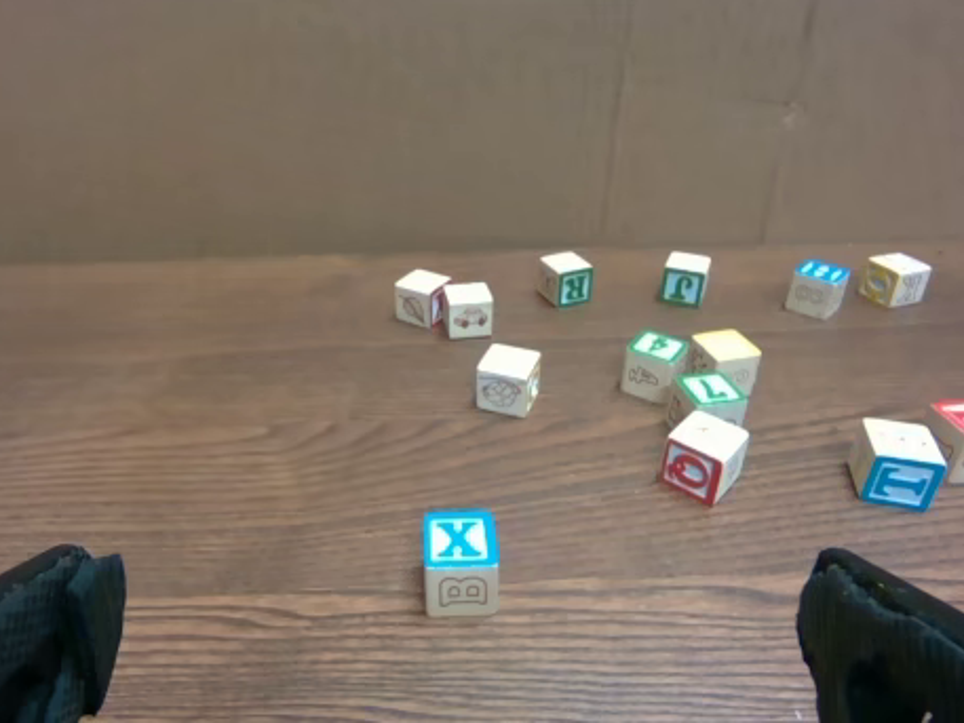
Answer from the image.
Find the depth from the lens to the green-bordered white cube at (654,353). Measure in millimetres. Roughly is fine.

399 millimetres.

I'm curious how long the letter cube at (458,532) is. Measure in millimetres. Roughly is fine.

41 millimetres.

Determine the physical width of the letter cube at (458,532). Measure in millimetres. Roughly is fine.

29 millimetres.

